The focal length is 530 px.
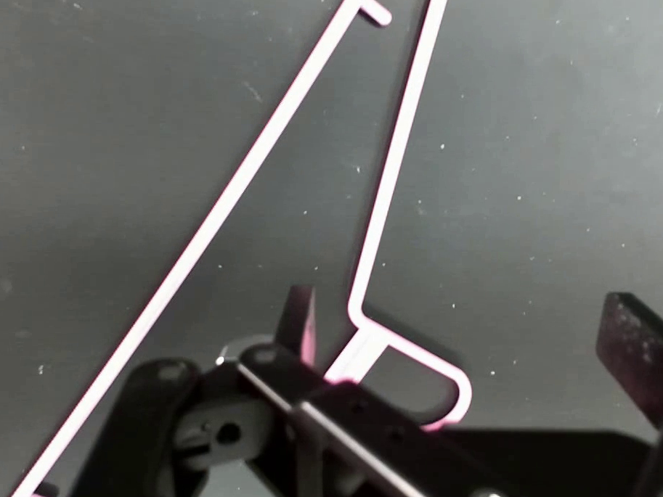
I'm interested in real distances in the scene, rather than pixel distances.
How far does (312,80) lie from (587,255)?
194 mm

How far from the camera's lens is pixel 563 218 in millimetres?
300

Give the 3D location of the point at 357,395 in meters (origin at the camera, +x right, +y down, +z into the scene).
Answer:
(0.005, 0.026, 0.095)

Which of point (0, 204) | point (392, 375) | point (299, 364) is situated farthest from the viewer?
point (392, 375)

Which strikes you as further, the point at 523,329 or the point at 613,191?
the point at 523,329

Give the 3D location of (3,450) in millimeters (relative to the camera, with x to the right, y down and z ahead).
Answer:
(-171, 106, 289)

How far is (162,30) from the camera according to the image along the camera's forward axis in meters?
0.230

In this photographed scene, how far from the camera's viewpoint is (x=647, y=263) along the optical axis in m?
0.324

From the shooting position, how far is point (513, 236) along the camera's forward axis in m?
0.298

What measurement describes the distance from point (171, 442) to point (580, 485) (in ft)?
0.218

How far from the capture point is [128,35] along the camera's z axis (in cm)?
22.8

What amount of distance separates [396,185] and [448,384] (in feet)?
0.444

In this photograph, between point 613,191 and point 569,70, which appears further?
point 613,191

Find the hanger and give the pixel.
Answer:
(393, 156)

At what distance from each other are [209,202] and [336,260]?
0.071 metres

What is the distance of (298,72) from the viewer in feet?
0.806

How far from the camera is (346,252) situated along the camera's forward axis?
283 mm

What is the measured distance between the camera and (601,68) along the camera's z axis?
0.271 m
